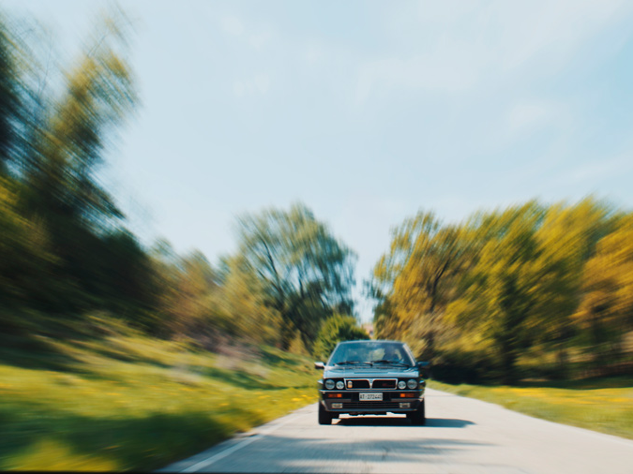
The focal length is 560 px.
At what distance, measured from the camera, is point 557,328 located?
1323 inches

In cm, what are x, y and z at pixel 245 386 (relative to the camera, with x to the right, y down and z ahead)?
(-326, 689, 2619)

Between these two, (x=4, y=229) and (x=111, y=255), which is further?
(x=111, y=255)

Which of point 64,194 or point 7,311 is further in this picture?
point 64,194

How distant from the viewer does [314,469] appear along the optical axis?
5.57 m

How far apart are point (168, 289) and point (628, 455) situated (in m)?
26.2

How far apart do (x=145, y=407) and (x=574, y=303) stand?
29.7 metres

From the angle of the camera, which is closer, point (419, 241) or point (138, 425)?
point (138, 425)

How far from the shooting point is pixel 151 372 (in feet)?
63.9

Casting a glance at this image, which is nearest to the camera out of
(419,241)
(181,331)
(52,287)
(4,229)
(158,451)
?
(158,451)

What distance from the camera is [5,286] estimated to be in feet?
59.4

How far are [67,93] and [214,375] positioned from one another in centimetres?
1420

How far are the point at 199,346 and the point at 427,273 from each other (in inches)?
728

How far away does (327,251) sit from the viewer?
188 feet

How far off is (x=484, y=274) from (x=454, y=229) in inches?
360

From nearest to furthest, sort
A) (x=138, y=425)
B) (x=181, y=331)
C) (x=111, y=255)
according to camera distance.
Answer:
1. (x=138, y=425)
2. (x=111, y=255)
3. (x=181, y=331)

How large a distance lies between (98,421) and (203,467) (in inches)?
115

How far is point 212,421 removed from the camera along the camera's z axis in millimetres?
8765

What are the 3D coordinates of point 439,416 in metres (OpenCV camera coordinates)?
(2.63, 3.84, 11.93)

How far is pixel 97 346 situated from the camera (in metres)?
20.1

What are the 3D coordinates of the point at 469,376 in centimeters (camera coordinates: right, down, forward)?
(1023, 931, 3724)

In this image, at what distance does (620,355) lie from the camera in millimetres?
36572

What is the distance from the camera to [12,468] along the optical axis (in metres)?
4.63
